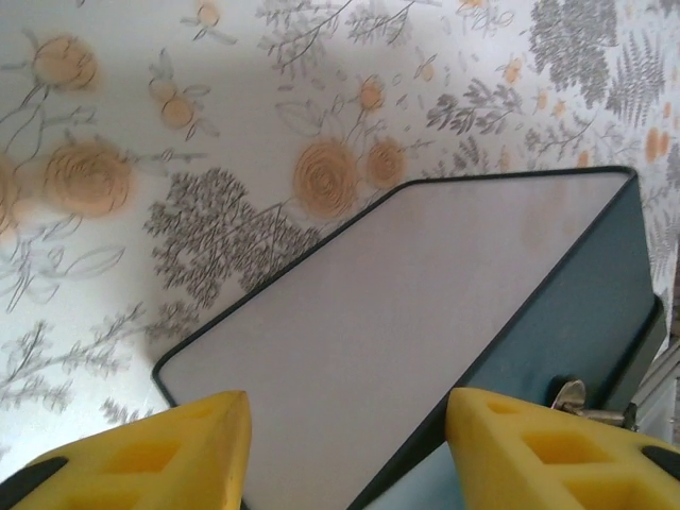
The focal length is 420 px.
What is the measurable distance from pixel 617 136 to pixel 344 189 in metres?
0.357

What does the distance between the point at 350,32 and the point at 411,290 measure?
0.148 meters

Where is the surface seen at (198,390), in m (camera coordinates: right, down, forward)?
(-0.051, 0.047, 0.143)

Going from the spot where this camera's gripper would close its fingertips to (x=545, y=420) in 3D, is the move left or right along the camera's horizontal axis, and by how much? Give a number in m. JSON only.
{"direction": "right", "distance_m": 0.034}

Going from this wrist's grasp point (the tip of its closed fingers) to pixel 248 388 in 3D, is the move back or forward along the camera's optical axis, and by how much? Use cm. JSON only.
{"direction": "forward", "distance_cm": 3.6}

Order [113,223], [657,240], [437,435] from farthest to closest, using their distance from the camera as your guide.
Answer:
[657,240] → [113,223] → [437,435]

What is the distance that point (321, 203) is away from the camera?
21.4cm

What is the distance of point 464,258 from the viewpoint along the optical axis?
13.9 centimetres

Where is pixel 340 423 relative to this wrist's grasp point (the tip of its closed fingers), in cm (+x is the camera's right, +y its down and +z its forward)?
(-0.3, 0.6, 0.6)

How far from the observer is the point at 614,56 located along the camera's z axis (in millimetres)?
396

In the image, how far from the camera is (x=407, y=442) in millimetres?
87

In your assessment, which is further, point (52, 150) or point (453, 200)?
point (453, 200)

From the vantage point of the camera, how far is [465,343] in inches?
4.15

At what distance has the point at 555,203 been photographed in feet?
0.480

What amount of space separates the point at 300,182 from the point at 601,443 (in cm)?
16.6

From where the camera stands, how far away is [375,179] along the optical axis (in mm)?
234

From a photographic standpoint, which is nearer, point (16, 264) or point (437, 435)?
point (437, 435)

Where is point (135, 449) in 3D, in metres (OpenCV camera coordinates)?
(-0.036, 0.034, 0.071)

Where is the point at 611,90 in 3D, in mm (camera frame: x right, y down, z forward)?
(262, -161, 400)

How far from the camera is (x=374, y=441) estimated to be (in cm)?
9.1

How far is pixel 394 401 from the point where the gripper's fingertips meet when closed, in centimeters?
1.1

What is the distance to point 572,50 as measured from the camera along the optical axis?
0.346 m

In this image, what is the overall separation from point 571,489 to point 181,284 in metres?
0.157

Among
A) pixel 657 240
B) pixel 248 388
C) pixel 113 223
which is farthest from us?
pixel 657 240

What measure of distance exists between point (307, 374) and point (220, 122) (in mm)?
116

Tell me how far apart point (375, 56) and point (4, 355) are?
212 mm
